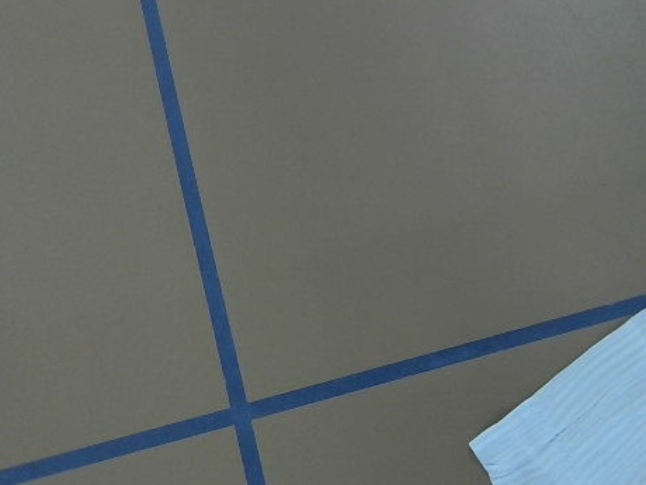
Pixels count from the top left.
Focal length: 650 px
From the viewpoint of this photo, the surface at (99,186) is 40.6 cm away.
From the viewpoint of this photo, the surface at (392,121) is 41.9 cm away.
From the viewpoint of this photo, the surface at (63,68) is 42.3 cm away.
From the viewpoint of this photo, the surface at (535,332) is 39.1 cm away.
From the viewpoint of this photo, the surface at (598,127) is 42.0 cm away.
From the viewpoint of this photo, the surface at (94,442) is 37.3 cm away.
